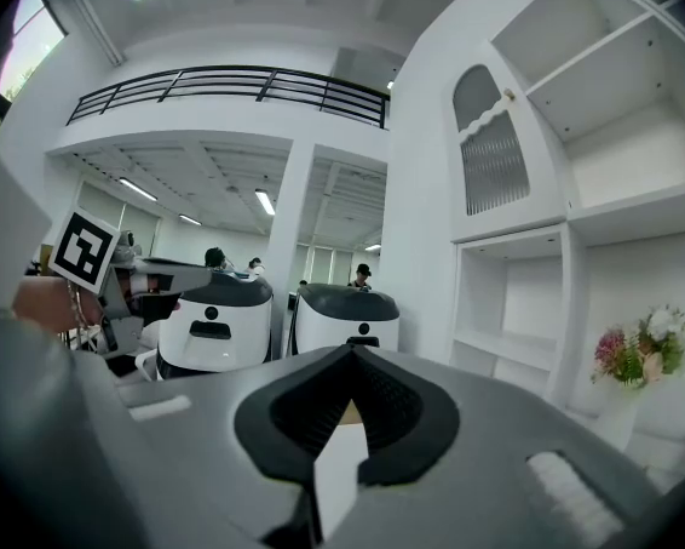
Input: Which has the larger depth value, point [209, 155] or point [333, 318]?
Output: point [209, 155]
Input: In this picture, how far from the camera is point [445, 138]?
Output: around 47 cm
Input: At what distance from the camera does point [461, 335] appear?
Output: around 40 cm
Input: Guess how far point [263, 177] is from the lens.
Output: around 264 cm
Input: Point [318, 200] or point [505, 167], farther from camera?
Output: point [318, 200]
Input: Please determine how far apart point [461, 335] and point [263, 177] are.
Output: around 325 cm
